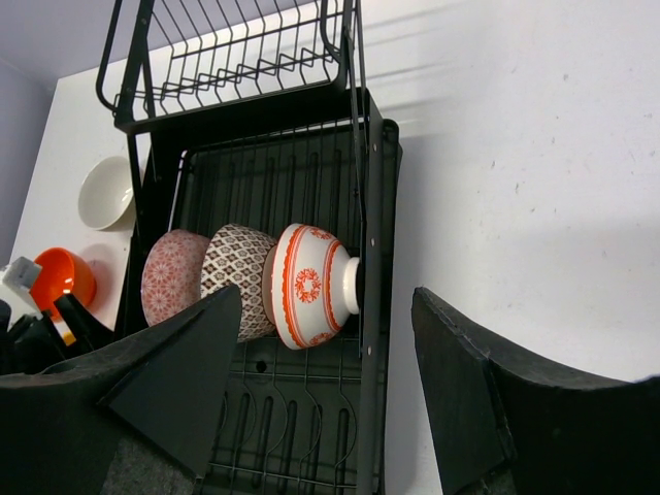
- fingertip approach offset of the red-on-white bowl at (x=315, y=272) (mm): 110
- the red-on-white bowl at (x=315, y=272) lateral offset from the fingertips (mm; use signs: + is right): -14
